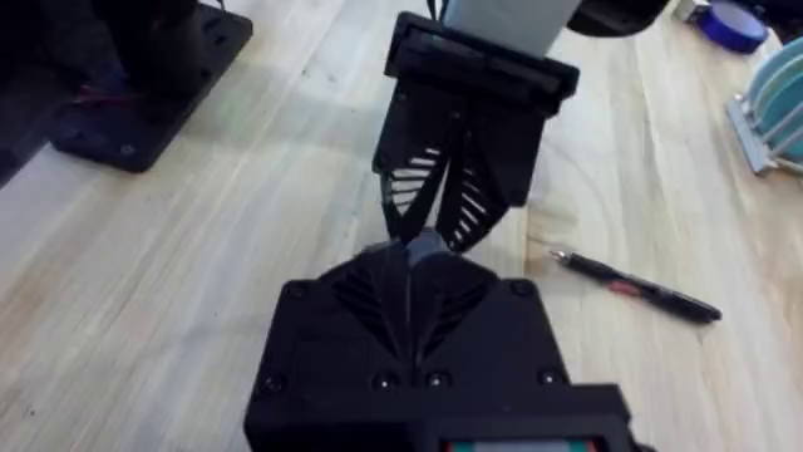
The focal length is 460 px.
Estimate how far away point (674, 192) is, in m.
0.451
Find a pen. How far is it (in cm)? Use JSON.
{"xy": [622, 283], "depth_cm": 36.2}
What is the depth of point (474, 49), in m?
0.228
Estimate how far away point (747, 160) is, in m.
0.512
